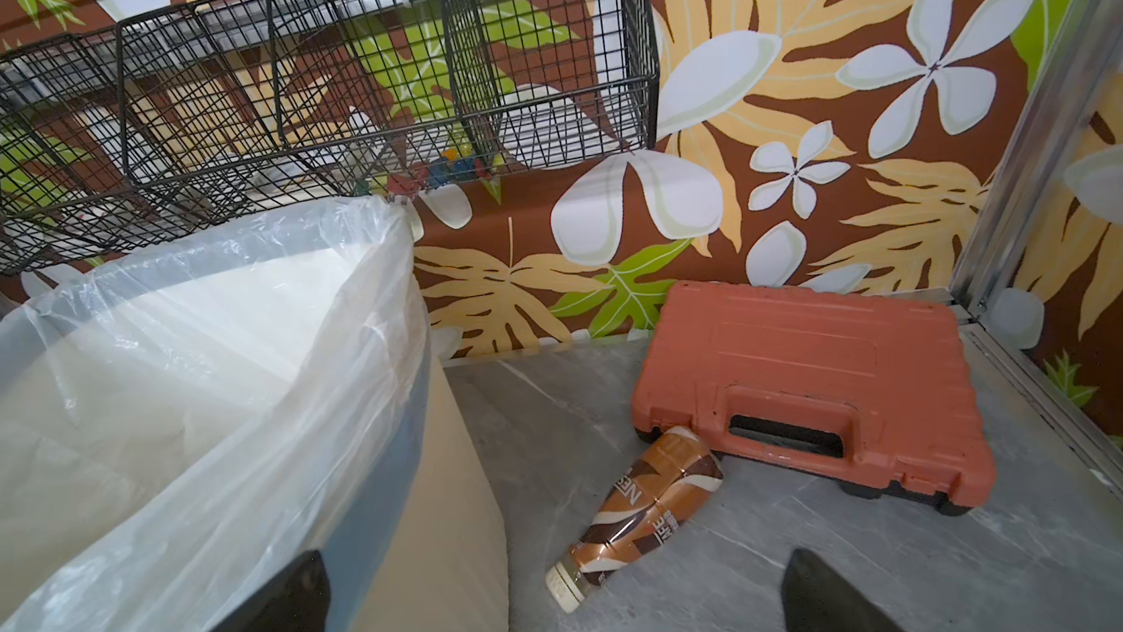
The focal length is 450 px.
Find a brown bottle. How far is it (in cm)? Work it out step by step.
Position in the image: (674, 478)
Endpoints: (554, 597), (706, 445)
Size in pixels = sqrt((706 - 554)^2 + (597 - 445)^2) = 215 px
Real size ≈ 16.4 cm
Depth = focal length * real size / size in pixels = 450 * 16.4 / 215 = 34.3 cm
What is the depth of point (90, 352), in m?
0.28
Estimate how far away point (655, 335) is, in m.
0.48
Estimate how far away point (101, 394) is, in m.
0.28
